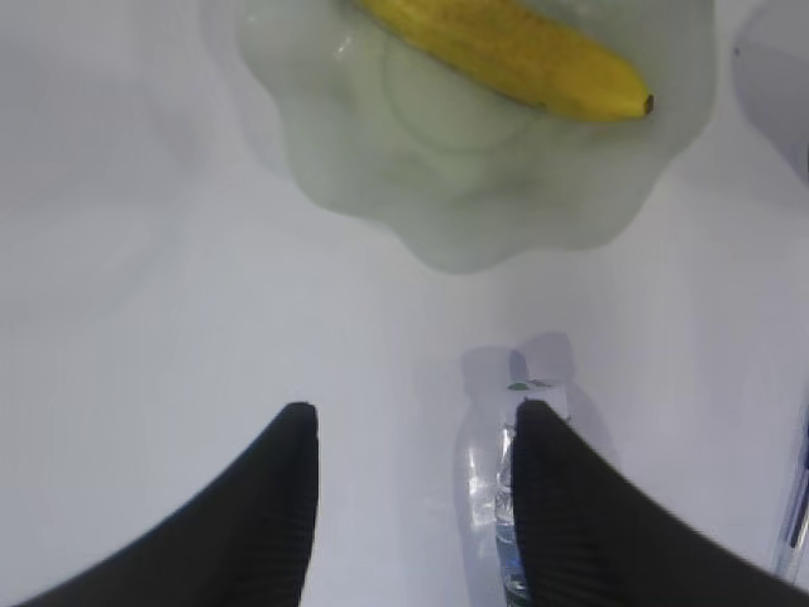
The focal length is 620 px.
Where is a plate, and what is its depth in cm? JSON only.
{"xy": [467, 190], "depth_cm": 33.8}
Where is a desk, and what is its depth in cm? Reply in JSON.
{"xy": [153, 254], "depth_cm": 33.3}
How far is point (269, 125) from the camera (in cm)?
33.3
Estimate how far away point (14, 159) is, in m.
0.329
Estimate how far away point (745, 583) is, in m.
0.065
